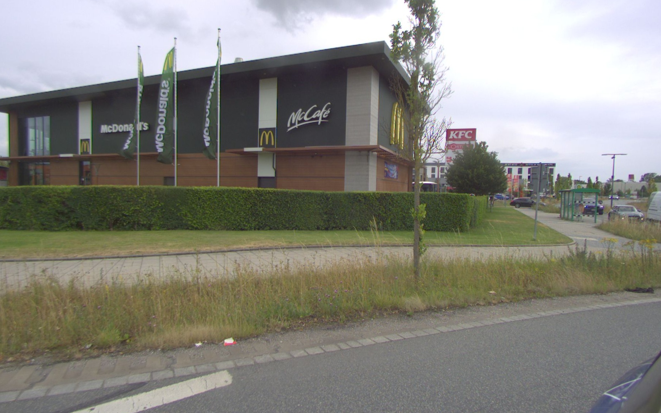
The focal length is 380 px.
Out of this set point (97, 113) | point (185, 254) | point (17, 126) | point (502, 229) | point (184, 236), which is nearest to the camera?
point (185, 254)

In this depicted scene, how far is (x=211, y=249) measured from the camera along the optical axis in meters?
9.04

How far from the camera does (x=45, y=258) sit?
7.73m

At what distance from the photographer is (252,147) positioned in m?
23.5

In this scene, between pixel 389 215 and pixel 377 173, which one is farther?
pixel 377 173

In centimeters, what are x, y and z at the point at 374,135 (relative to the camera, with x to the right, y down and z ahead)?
(259, -409, 2273)

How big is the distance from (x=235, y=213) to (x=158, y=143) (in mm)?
11198

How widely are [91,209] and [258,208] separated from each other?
19.1 ft

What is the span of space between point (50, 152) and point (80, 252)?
109 feet

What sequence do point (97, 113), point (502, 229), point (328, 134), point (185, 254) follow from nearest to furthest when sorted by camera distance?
point (185, 254) < point (502, 229) < point (328, 134) < point (97, 113)

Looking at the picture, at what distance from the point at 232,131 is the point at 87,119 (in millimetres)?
15532

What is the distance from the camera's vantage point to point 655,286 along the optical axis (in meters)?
7.03

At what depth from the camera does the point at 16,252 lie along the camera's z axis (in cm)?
842

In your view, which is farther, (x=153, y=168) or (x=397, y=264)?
(x=153, y=168)

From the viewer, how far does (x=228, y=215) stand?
14.2 metres

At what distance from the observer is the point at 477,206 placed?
19.3 metres

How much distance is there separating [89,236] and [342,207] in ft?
29.7

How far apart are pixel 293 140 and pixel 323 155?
7.55ft

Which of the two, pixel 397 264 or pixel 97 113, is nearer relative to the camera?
pixel 397 264

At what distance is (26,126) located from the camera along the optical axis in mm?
41121

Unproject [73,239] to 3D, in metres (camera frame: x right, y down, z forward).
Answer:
(-7.33, 0.90, 10.43)

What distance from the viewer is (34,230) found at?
1225 cm

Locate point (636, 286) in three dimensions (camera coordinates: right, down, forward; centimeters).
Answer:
(557, 140, 720)
